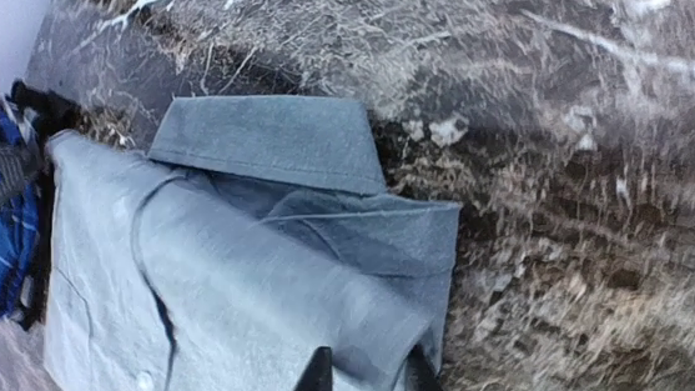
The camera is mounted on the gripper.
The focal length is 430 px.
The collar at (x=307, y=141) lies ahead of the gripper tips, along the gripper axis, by 5 in.
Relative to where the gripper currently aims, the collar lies 1 in to the left and 0 in up.
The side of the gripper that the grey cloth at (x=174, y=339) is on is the left.
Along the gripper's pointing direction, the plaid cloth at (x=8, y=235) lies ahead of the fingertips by 7 in.
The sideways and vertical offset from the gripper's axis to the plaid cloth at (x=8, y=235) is 14 in to the left and 5 in down.
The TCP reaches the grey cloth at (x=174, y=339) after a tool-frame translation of 4 in to the left, 3 in down and 2 in forward.
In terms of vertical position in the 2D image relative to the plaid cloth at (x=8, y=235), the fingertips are further down.
